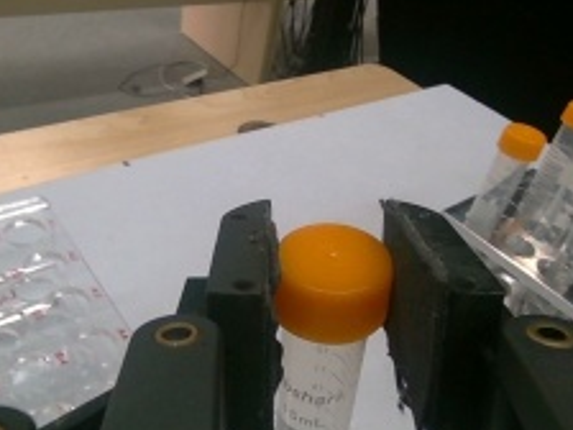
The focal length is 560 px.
- measured depth of the orange-capped tube near [326, 357] (mm): 93
- measured depth of the spot at pixel [369, 380] (mm): 302
- measured depth of the spot at pixel [101, 246] (mm): 340
